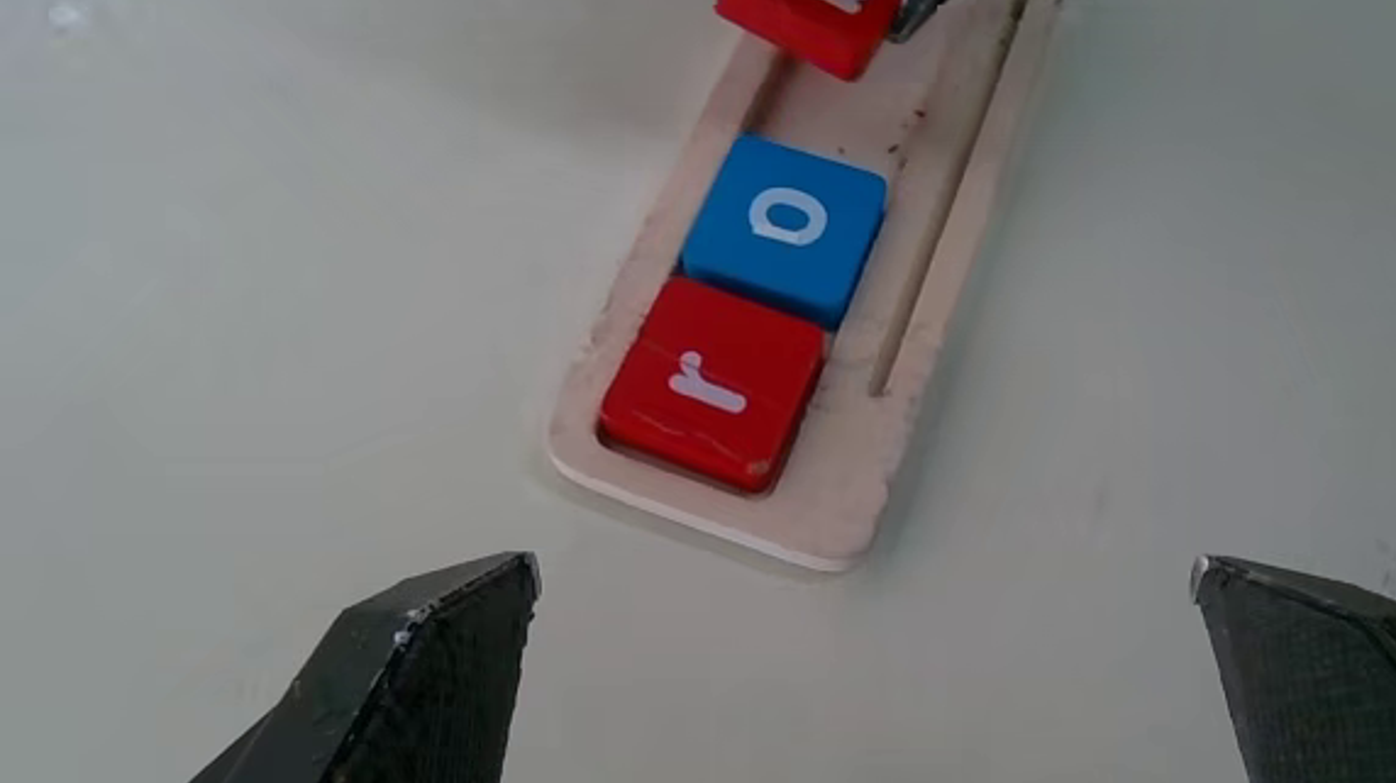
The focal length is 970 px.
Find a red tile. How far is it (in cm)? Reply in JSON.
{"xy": [708, 396], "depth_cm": 16.1}
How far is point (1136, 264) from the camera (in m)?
0.187
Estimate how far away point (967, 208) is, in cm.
18.3
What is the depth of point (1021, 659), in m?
0.159
